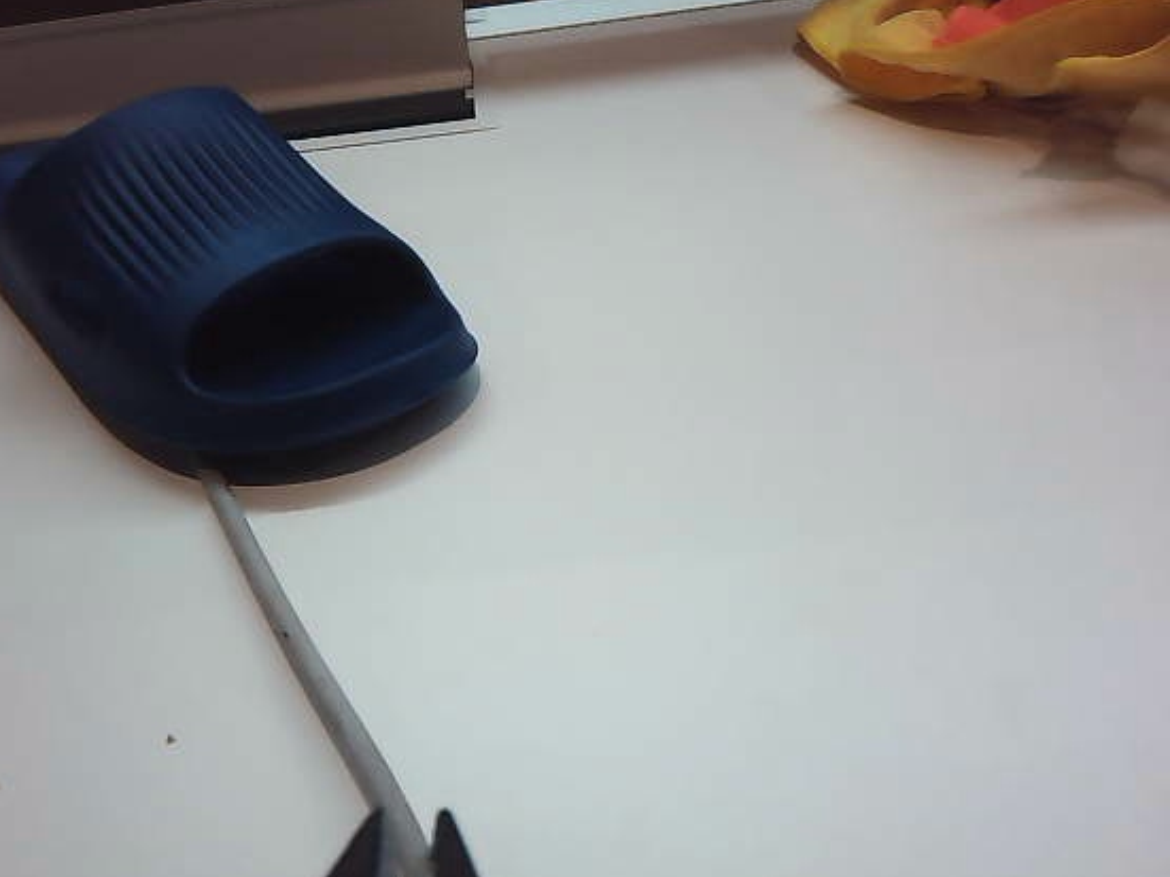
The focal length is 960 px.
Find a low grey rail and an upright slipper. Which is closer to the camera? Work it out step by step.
Low grey rail: at (173, 45), depth ≈ 58.4 cm
Upright slipper: at (226, 268), depth ≈ 30.8 cm
Comparison: 30.8 < 58.4
Answer: upright slipper
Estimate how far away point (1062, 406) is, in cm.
29.4
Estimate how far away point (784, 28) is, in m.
0.58
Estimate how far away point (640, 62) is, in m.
0.57
